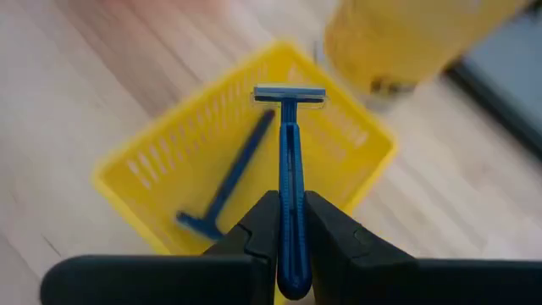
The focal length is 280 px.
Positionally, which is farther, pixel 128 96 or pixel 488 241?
pixel 488 241

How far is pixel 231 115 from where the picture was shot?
20.5cm

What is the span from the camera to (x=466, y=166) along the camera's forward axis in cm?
26.7

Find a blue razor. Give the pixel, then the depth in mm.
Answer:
[290, 170], 114 mm

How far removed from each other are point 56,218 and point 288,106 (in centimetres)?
16.3

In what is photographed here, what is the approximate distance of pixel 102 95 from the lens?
210 mm

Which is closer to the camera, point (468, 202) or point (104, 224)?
point (104, 224)

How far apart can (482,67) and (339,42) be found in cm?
20.6

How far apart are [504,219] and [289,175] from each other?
26.0 cm

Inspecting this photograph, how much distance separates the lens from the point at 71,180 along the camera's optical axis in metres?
0.184

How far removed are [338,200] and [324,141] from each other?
50 millimetres

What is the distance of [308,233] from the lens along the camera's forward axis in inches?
3.50

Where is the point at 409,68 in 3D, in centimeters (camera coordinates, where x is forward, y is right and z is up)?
(20.5, 10.6, 6.4)

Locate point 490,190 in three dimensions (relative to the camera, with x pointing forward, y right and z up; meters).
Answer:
(0.263, 0.215, -0.035)

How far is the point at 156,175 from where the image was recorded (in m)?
0.175

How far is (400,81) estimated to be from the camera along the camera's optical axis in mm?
219

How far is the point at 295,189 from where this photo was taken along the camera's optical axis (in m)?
0.105
